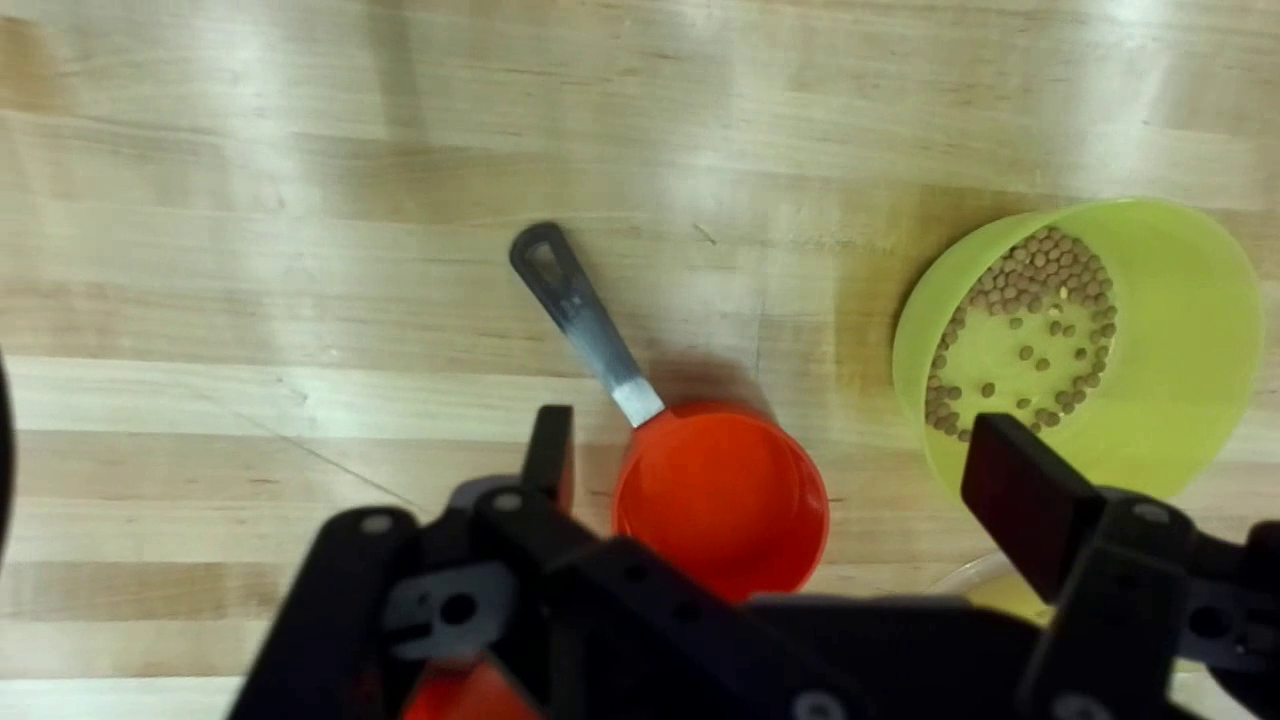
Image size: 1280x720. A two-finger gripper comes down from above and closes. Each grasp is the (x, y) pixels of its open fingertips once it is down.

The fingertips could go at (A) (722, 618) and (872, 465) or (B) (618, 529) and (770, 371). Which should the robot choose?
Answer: B

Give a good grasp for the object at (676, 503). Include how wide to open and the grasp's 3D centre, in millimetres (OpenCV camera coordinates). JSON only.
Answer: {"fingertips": [[593, 423], [821, 461]], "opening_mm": 89, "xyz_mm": [26, 31, 273]}

